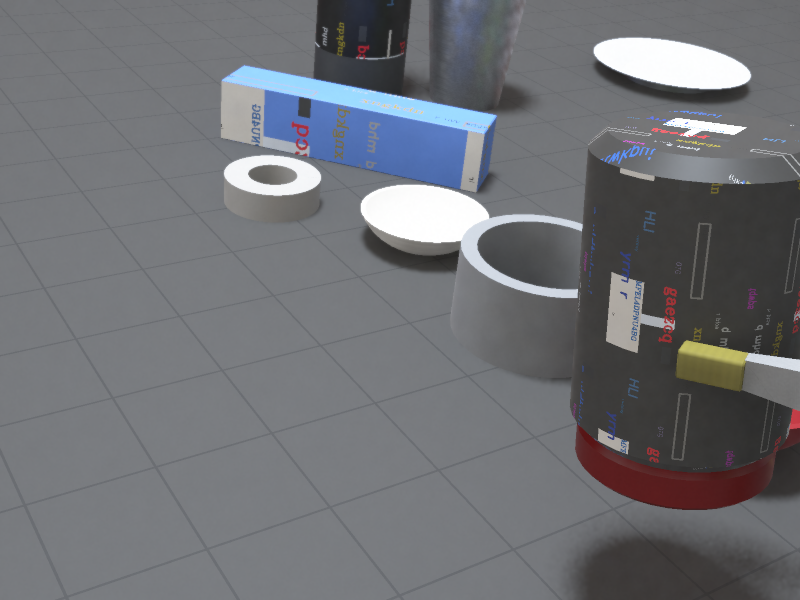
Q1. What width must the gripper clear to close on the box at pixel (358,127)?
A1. Something like 5.5 centimeters.

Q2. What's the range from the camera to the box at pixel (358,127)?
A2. 73.5 centimeters from the camera.

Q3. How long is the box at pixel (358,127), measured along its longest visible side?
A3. 19.8 centimeters or so.

